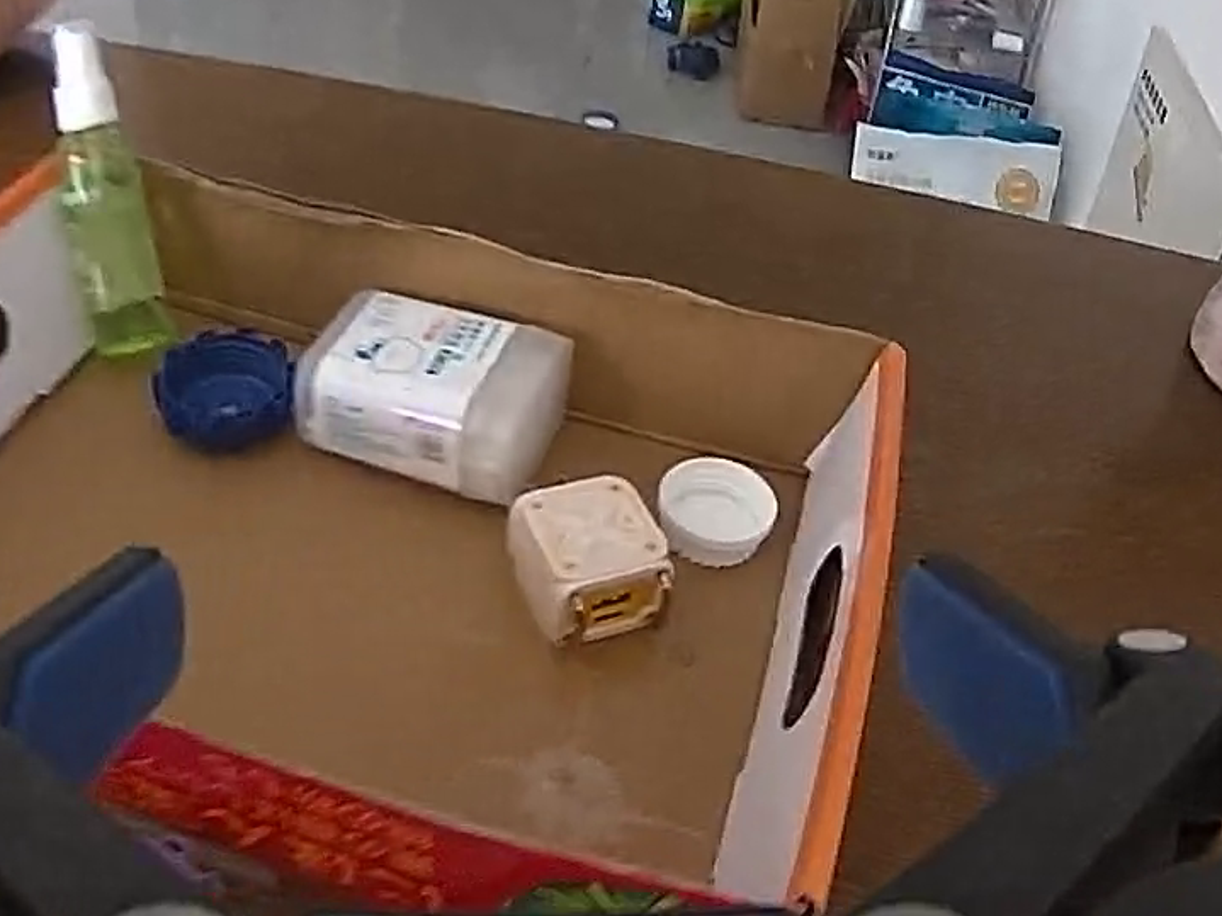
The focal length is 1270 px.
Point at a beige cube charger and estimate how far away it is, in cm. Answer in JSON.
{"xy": [594, 561], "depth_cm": 38.6}
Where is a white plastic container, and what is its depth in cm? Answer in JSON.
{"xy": [432, 396], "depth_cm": 42.7}
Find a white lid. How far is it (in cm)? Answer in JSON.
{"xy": [716, 510], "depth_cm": 43.1}
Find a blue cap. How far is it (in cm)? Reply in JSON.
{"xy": [220, 388], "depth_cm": 45.7}
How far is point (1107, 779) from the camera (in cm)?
7.0
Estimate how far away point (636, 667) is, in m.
0.392
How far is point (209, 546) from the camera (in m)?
0.413
